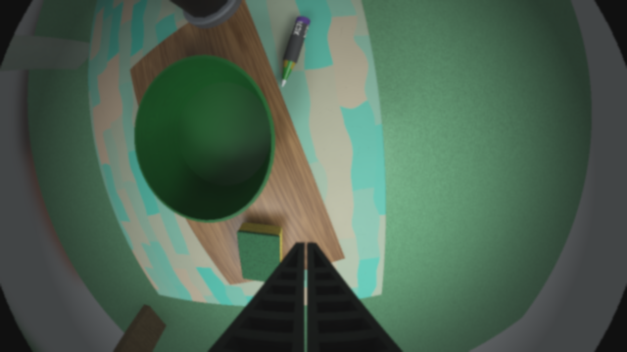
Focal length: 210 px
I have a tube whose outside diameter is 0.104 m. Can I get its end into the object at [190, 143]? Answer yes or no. Yes
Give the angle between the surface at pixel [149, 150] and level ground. 78 degrees
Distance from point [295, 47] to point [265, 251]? 0.276 m
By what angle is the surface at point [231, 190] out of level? 77 degrees
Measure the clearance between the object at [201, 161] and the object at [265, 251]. 0.051 m
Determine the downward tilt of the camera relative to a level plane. 73 degrees
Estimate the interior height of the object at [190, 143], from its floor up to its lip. 0.075 m
